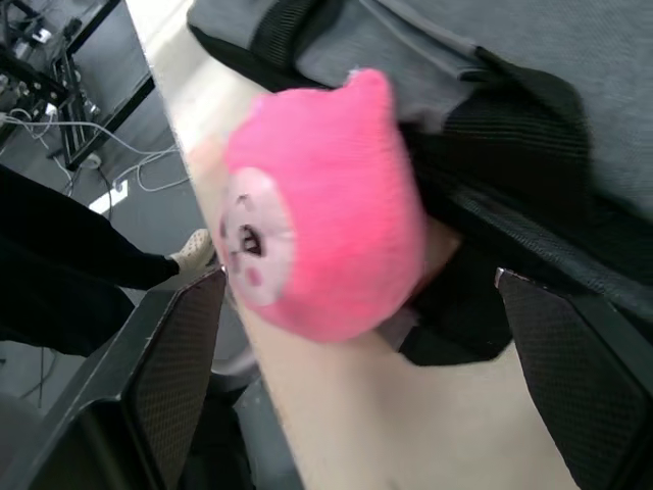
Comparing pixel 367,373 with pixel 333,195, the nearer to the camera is pixel 333,195.
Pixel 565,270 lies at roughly 11.4 cm from the camera.
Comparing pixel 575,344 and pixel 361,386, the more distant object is pixel 361,386.
